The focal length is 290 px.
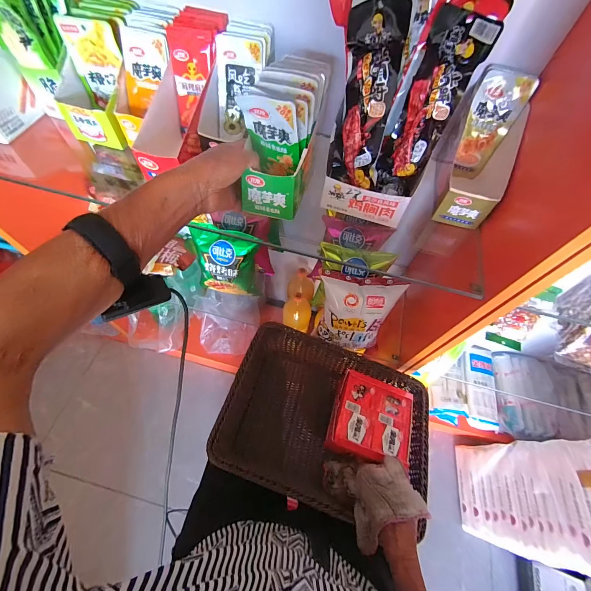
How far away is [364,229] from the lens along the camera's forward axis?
0.629 meters

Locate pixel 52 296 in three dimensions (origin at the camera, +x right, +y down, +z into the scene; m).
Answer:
(-0.193, 0.000, 0.229)

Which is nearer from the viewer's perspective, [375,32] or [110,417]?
[375,32]

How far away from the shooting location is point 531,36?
37.2 cm

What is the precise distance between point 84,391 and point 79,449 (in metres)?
0.206

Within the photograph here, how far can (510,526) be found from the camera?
82.5cm

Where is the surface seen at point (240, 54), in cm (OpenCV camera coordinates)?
(-8.2, -36.4, 43.7)

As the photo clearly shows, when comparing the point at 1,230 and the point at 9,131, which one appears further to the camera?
the point at 1,230

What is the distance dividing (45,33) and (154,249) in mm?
434

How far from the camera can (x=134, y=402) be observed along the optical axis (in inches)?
45.80

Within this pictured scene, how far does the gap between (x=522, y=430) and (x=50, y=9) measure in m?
1.452

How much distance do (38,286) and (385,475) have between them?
0.511m

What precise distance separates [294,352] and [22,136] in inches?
25.63

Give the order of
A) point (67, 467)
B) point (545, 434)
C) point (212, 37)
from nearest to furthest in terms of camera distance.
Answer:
point (212, 37), point (545, 434), point (67, 467)

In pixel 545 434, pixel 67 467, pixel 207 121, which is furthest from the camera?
pixel 67 467

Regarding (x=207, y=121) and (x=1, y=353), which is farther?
(x=207, y=121)

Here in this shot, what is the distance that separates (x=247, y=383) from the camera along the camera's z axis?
591mm

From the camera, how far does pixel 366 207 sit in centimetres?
43.4

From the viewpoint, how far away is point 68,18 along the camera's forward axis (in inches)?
16.56

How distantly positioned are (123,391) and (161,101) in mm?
1101

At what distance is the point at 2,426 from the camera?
189 millimetres

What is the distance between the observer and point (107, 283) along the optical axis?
25.7 cm

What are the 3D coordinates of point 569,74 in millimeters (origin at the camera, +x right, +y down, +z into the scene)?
(346, -279, 365)
